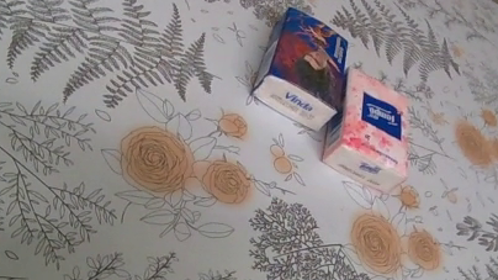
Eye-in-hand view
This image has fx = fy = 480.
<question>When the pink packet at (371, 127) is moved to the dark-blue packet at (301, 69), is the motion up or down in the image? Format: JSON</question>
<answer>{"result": "up"}</answer>
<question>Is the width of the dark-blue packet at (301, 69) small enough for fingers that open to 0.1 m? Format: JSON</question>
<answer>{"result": true}</answer>
